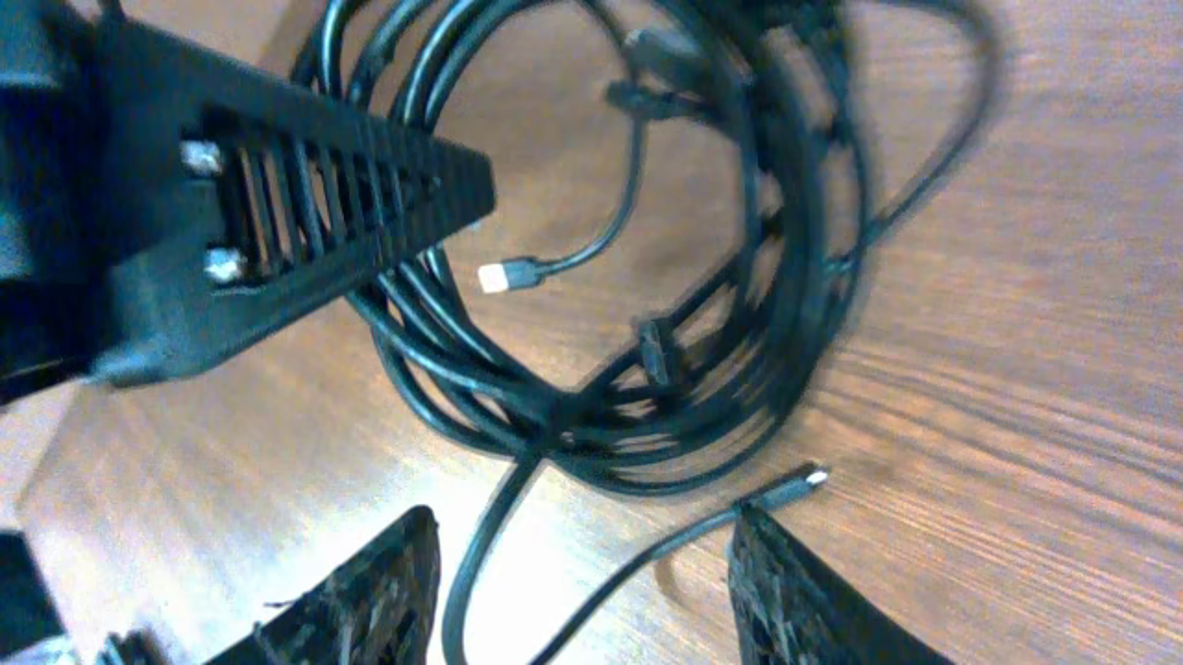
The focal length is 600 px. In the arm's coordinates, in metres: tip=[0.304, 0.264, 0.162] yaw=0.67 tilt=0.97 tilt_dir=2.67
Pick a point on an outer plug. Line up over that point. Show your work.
Outer plug: at (808, 479)
Spot straight below the gripper: (821, 580)
Gap right in the picture ≈ 0.001 m
Gap up in the picture ≈ 0.038 m
Picture right, in the arm's axes = (cos(yaw), sin(yaw)) = (cos(0.67), sin(0.67)) = (0.784, 0.621)
Picture up, in the arm's axes = (-sin(yaw), cos(yaw)) = (-0.621, 0.784)
Move = gap right × picture right + gap up × picture up = 0.001 × (0.784, 0.621) + 0.038 × (-0.621, 0.784) = (-0.023, 0.030) m
Goal = tip + move = (0.304, 0.264) + (-0.023, 0.030) = (0.281, 0.294) m
Distance to move = √((-0.023)² + 0.030²) = 0.038 m
Lined up before the move (within 0.02 m)? 0.038 ≥ 0.02, so no
